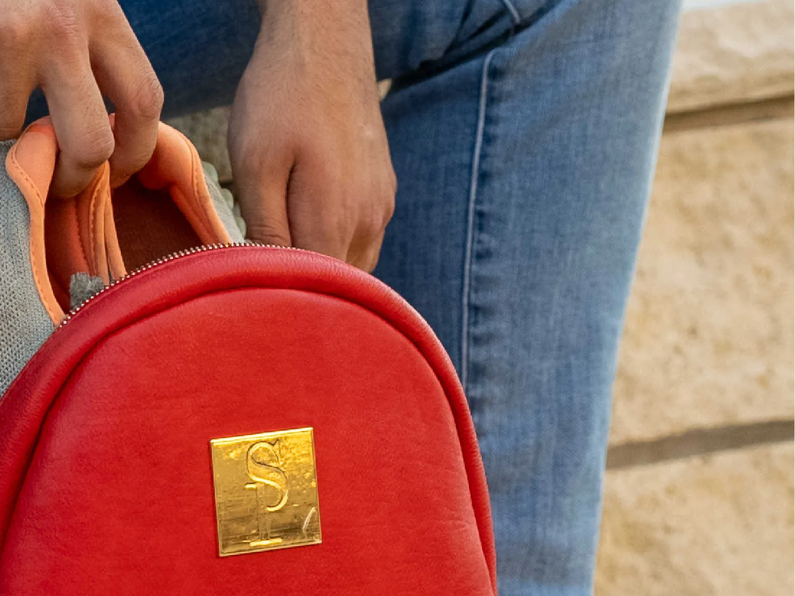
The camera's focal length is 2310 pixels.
Prompt: The gold square logo plate near (266, 491) width?
Response: 49 mm

